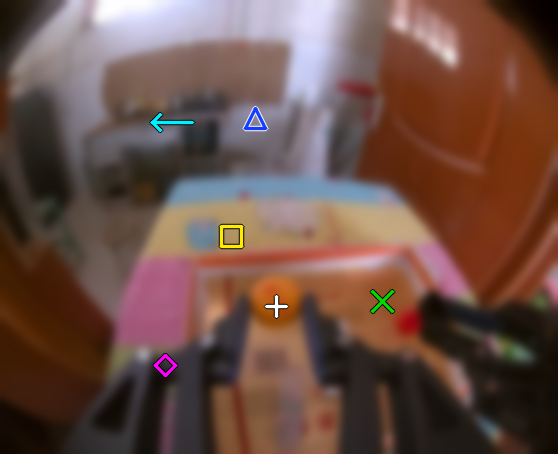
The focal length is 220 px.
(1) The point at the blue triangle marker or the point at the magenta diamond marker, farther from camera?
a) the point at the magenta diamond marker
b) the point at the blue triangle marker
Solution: b
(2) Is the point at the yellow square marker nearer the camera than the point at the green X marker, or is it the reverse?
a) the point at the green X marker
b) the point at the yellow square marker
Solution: a
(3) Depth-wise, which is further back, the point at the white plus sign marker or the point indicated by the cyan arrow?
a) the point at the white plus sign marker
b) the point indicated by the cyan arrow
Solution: b
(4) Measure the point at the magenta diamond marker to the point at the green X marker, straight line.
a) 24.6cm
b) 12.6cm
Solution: a
